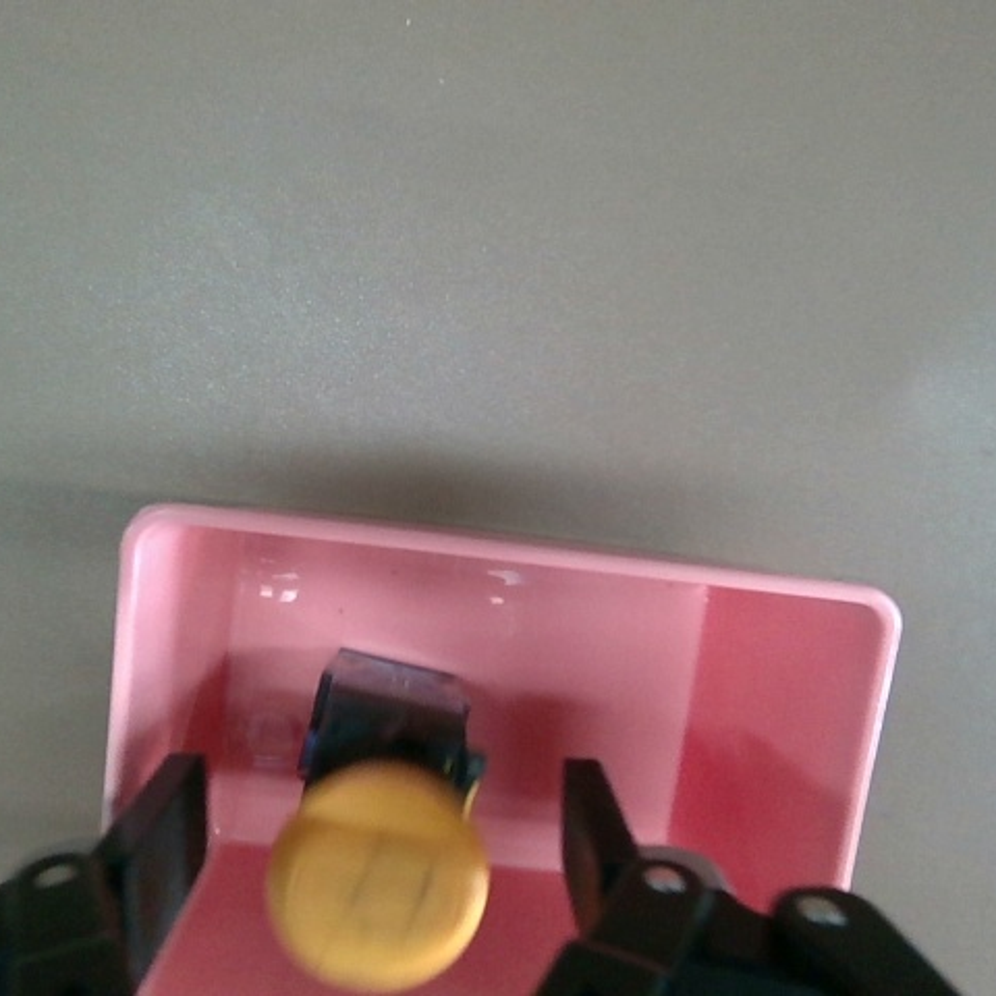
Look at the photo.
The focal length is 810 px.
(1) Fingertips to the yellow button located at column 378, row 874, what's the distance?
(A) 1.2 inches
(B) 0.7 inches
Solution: A
